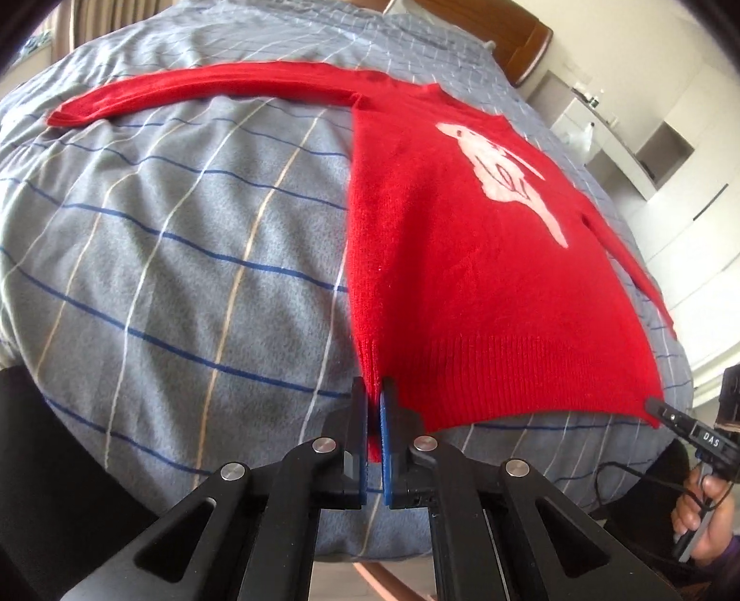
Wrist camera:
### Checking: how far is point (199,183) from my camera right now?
13.5 cm

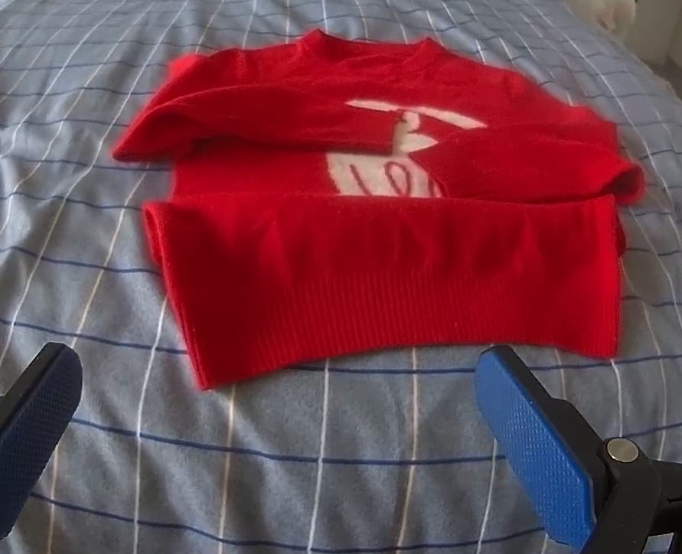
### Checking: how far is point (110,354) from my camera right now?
23.9 cm

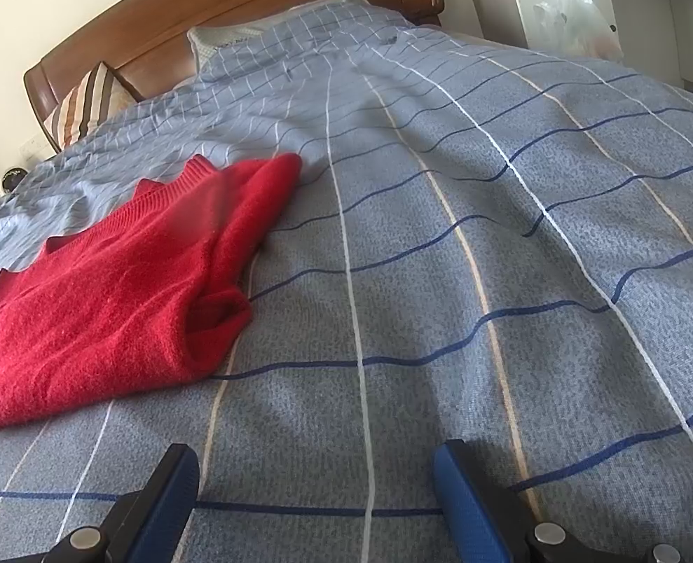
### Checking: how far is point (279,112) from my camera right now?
46.3 cm

